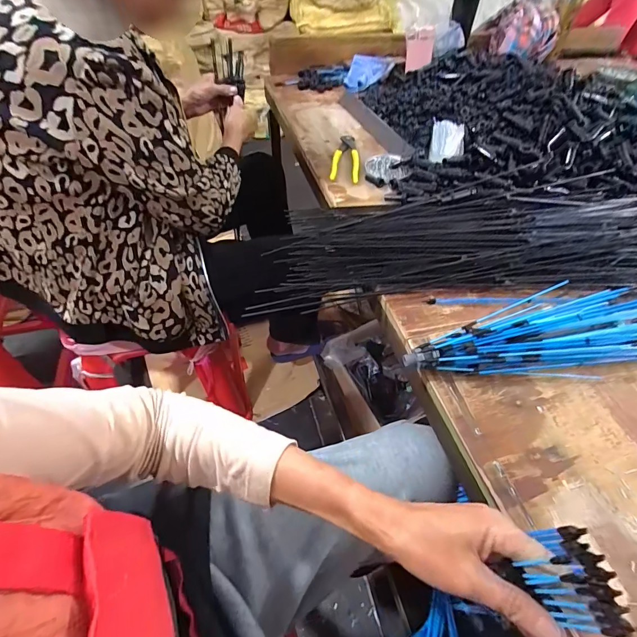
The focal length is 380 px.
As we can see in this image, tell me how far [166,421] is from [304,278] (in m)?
0.268

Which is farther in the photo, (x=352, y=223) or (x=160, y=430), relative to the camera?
(x=352, y=223)

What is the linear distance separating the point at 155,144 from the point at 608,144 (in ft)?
2.539

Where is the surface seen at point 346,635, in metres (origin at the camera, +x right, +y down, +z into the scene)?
(0.062, 0.690, 0.832)

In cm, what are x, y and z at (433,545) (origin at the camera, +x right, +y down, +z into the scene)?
(8.1, 16.1, 27.0)

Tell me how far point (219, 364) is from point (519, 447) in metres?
0.702

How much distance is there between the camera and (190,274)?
2.367 ft

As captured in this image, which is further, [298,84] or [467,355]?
[298,84]

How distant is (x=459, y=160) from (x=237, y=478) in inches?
25.39

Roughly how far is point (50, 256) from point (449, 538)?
69.6 cm

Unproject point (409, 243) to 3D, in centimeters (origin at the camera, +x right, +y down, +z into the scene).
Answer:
(13.2, -10.8, 55.0)

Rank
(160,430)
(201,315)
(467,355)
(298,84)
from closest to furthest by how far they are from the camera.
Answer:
(160,430), (467,355), (201,315), (298,84)

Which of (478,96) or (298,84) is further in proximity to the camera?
(298,84)

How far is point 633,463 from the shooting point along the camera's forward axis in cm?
38.4

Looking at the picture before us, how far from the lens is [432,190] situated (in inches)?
25.76

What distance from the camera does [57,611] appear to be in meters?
0.184

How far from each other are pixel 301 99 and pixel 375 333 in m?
0.637

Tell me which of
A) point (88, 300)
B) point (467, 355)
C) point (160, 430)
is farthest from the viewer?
point (88, 300)

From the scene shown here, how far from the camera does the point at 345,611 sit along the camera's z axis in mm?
864

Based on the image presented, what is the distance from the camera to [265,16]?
1.809 meters

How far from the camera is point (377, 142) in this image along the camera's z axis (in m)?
0.789

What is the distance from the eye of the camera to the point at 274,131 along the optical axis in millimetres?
1035

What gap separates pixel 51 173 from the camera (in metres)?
0.552
